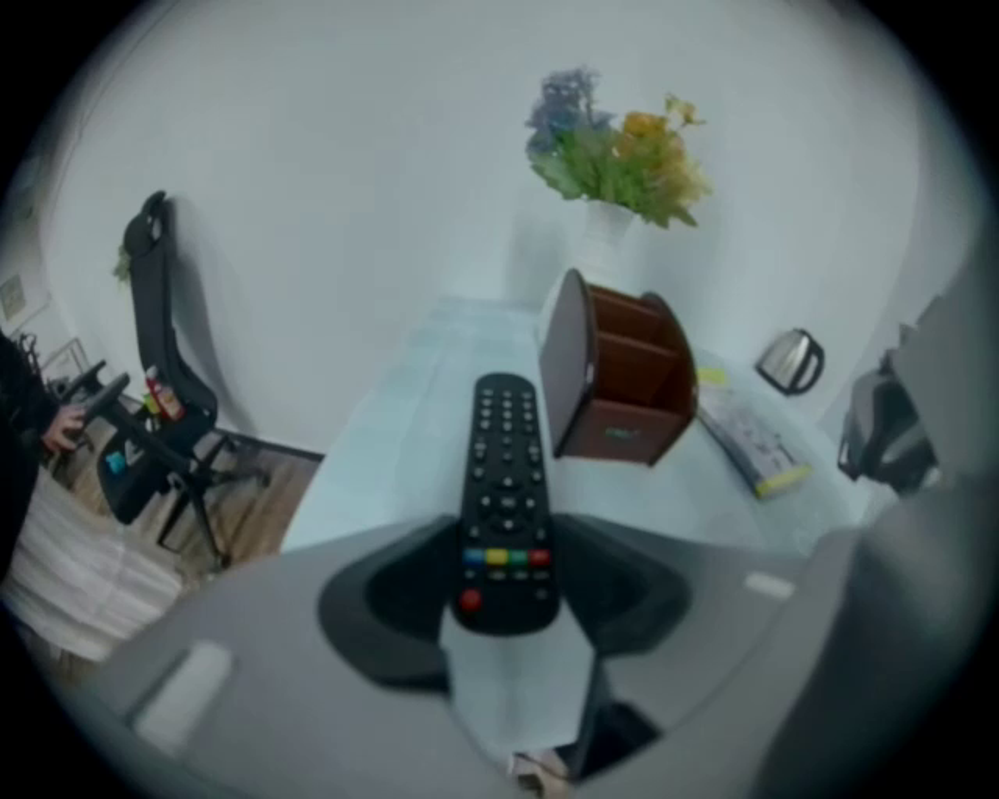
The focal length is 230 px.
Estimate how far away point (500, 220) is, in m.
0.403
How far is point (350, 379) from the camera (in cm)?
62.2
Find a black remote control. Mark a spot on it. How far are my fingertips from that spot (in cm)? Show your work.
Where the fingertips would meet: at (519, 508), depth ≈ 11.0 cm
Black remote control: at (504, 587), depth ≈ 8.4 cm
Ahead = object depth − fingertip depth = 8.4 − 11.0 = -2.6 cm
Right of the fingertips ≈ -0.7 cm
Down from the fingertips ≈ 2.6 cm
Distance = √(ahead² + right² + down²) = √((-2.6)² + (-0.7)² + 2.6²) = 3.7 cm
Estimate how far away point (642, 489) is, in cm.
17.1
